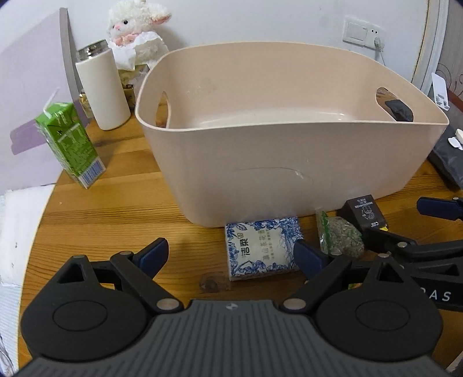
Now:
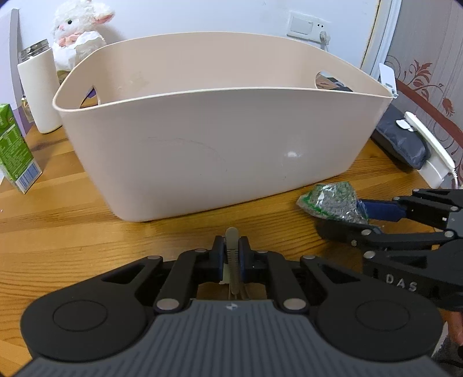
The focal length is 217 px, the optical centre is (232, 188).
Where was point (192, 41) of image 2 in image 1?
[258, 50]
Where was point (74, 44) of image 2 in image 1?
[133, 44]
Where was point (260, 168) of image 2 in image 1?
[328, 187]
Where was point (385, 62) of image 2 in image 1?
[436, 71]
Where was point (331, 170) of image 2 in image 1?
[387, 189]
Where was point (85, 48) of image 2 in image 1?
[145, 48]
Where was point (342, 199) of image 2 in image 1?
moved
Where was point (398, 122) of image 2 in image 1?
[450, 140]
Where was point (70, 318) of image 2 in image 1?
on the gripper
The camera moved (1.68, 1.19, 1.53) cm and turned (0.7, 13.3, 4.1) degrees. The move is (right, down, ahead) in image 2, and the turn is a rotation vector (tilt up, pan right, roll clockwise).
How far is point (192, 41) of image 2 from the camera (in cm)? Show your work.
In image 1: (258, 50)
Lens distortion: too large to triangulate
Depth ≈ 23.1 cm
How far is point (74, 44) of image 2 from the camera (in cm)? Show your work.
In image 1: (133, 44)
Lens distortion: too large to triangulate
Depth ≈ 27.2 cm
